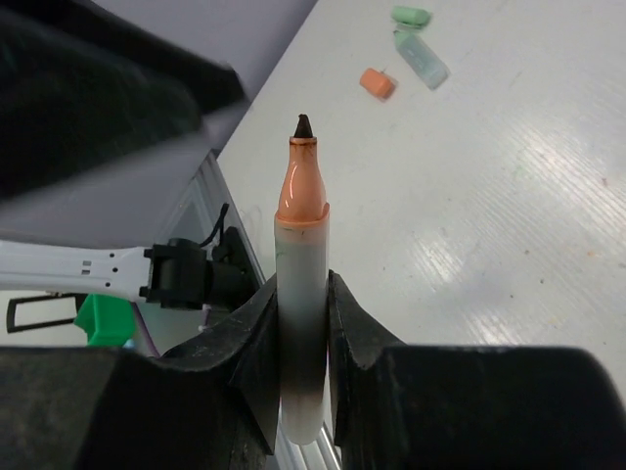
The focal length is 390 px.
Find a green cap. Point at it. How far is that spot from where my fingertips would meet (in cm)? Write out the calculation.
Where the fingertips would meet: at (306, 280), depth ~ 14.9 cm
Green cap: at (409, 17), depth ~ 43.1 cm
Forward = object depth - fingertip depth = 43.1 - 14.9 = 28.2 cm
Right of the fingertips ~ 10.6 cm
Down from the fingertips ~ -26.3 cm
Distance = sqrt(forward**2 + right**2 + down**2) = sqrt(28.2**2 + 10.6**2 + (-26.3)**2) = 40.0 cm
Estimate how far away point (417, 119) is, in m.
0.42
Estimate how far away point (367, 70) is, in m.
0.46
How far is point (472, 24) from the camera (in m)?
0.39
